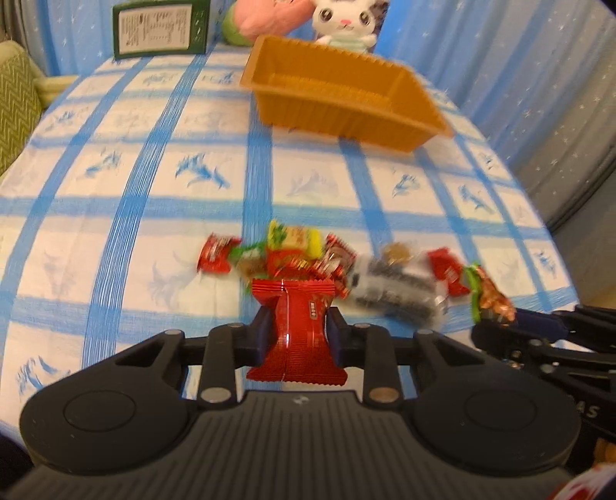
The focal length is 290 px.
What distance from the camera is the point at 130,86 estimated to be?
352mm

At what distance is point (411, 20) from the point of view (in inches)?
24.23

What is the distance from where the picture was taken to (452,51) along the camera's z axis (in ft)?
2.099

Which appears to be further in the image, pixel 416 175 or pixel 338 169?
pixel 416 175

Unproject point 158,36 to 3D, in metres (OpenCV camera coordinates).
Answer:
(-0.277, -0.402, 0.398)

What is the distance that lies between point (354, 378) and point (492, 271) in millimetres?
215

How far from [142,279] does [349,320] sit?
0.542ft

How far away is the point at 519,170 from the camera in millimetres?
956

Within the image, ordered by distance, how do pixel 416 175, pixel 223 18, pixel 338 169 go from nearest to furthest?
pixel 338 169, pixel 416 175, pixel 223 18

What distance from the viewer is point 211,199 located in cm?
25.9

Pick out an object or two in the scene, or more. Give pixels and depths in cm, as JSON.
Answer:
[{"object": "big red snack packet", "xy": [298, 308], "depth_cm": 14.6}]

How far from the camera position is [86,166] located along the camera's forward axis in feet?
0.817

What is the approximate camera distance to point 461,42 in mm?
607

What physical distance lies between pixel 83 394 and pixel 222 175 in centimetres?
25.4

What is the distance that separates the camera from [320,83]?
0.437 m

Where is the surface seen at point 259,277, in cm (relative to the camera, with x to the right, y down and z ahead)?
(-3.0, 2.5, 20.9)

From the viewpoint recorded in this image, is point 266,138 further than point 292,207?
Yes

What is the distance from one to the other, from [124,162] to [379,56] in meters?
0.754
